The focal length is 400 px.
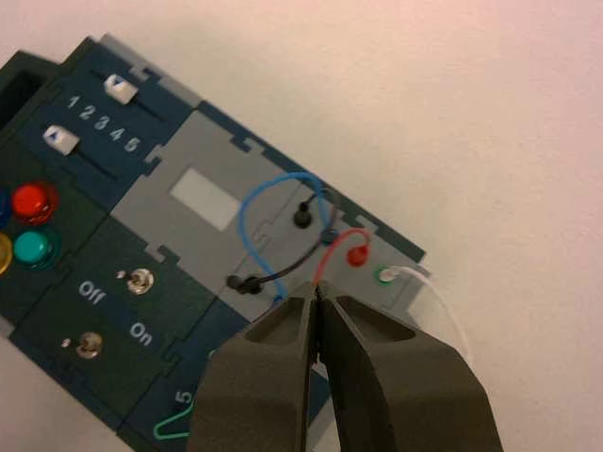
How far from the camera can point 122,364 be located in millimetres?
264

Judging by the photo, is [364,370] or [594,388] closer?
[364,370]

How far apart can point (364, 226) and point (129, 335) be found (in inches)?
6.90

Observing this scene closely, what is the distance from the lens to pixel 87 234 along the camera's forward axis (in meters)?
0.279

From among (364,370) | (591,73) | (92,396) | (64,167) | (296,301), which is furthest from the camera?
(591,73)

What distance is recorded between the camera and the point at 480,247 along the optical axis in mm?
361

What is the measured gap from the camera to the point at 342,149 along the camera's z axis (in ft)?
1.243

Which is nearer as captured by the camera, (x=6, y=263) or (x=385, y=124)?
(x=6, y=263)

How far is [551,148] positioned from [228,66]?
32.0cm

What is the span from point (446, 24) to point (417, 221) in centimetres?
20.6

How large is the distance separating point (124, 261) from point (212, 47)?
0.792 ft

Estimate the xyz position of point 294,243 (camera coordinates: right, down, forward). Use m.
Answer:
(-0.005, 0.012, 0.277)

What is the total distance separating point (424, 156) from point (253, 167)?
0.575 ft

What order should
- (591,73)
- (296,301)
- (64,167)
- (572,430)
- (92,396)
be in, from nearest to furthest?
1. (296,301)
2. (92,396)
3. (64,167)
4. (572,430)
5. (591,73)

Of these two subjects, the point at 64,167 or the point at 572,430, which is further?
the point at 572,430

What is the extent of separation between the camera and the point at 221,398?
2.73 inches

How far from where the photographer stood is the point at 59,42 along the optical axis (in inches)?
15.81

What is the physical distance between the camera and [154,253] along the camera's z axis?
0.907ft

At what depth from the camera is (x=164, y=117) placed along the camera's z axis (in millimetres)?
294

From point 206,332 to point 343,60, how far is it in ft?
0.945

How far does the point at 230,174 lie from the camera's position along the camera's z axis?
11.30 inches

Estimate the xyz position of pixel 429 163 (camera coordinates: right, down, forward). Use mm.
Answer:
(119, -59, 376)

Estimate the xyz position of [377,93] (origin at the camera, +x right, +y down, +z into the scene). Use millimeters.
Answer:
(73, -129, 389)
